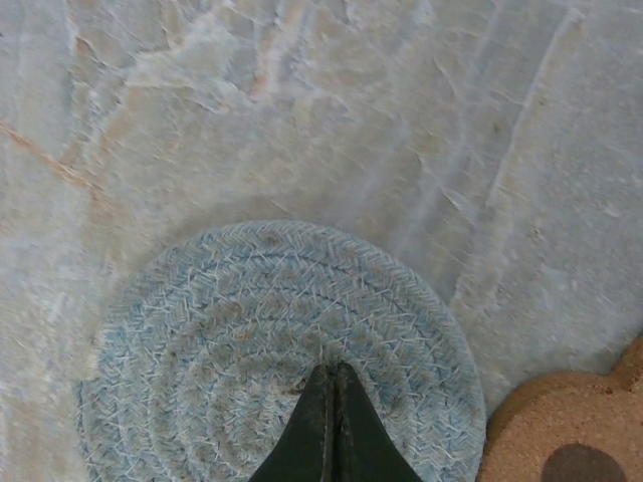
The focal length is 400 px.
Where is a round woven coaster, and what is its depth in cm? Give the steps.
Position in the image: (217, 333)
Edge pixels: (100, 351), (468, 350)
Size in pixels = √((468 − 100)² + (351 − 350)²) = 368 px
Actual size ≈ 9.6 cm
Depth = focal length × actual size ÷ size in pixels = 400 × 9.6 ÷ 368 = 10.4 cm
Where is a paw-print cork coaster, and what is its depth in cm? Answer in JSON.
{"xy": [570, 427], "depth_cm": 9.4}
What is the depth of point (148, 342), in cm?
10.2
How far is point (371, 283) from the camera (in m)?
0.094
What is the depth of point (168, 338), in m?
0.101
